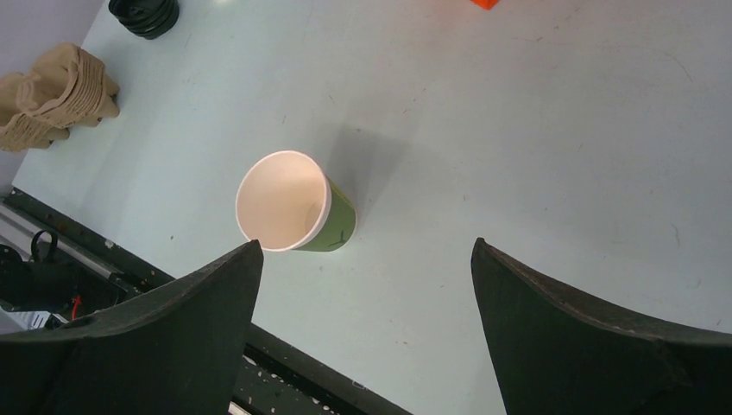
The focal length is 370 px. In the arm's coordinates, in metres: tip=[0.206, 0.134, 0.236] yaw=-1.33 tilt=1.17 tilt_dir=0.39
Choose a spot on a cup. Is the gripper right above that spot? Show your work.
Cup: at (296, 212)
Spot straight below the gripper: (445, 281)
Error right in the image: about -0.153 m
Error up in the image: about 0.076 m
Image right, in the arm's axes = (cos(yaw), sin(yaw)) = (cos(-1.33), sin(-1.33)) = (0.238, -0.971)
Image up, in the arm's axes = (-sin(yaw), cos(yaw)) = (0.971, 0.238)
Move = error right * image right + error up * image up = -0.153 * (0.238, -0.971) + 0.076 * (0.971, 0.238) = (0.037, 0.167) m
New position = tip + move = (0.206, 0.134) + (0.037, 0.167) = (0.243, 0.301) m
Length of the move = sqrt(0.037^2 + 0.167^2) = 0.171 m
Lined up (within 0.02 m)? 0.171 >= 0.02, so no
